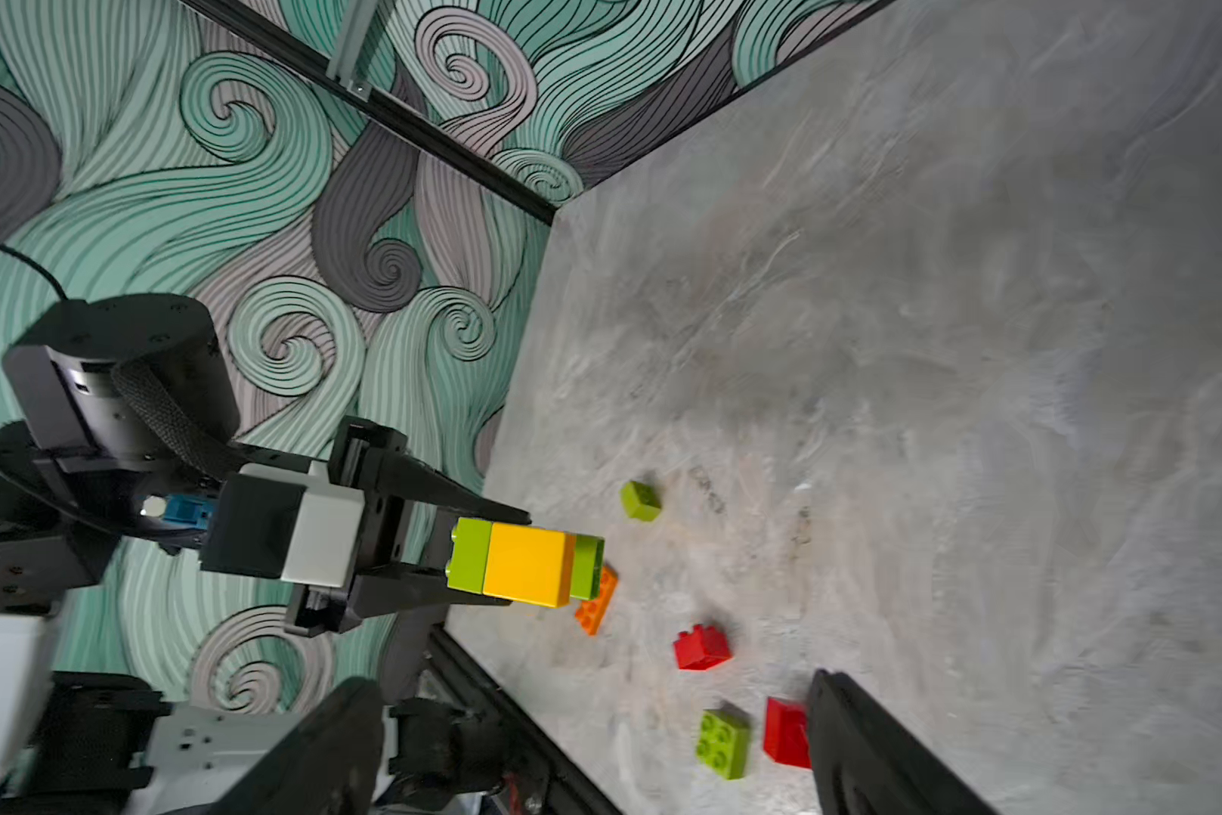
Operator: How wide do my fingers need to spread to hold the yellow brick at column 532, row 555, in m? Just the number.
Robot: 0.041
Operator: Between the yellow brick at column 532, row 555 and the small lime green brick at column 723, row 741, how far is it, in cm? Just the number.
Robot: 23.8
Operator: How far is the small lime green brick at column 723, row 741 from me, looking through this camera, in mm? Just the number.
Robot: 370
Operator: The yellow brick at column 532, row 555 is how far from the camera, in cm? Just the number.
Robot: 24.5
